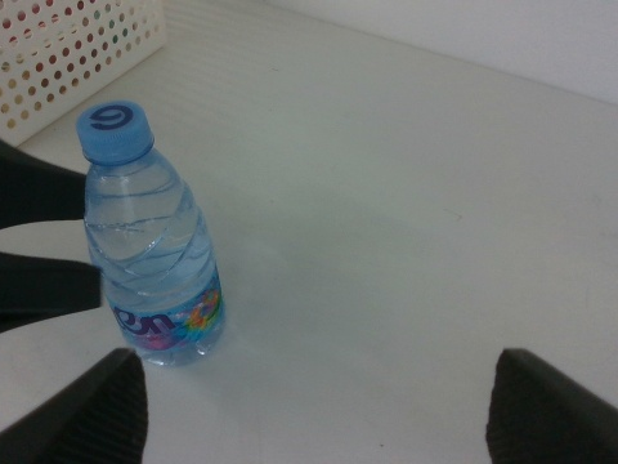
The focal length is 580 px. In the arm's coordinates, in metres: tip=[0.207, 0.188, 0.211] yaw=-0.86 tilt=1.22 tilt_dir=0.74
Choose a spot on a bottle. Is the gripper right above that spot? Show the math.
Bottle: pixel (149, 245)
Where the gripper would land: below the picture
Error right in the picture ≈ -0.082 m
Error up in the picture ≈ 0.146 m
Picture right, in the arm's axes = (cos(yaw), sin(yaw)) = (cos(-0.86), sin(-0.86)) = (0.652, -0.758)
Picture up, in the arm's axes = (-sin(yaw), cos(yaw)) = (0.758, 0.652)
Move = error right × picture right + error up × picture up = -0.082 × (0.652, -0.758) + 0.146 × (0.758, 0.652) = (0.057, 0.157) m
New position = tip + move = (0.207, 0.188) + (0.057, 0.157) = (0.264, 0.345) m
Distance to move = √(0.057² + 0.157²) = 0.167 m
Lined up (within 0.02 m)? 0.167 ≥ 0.02, so no
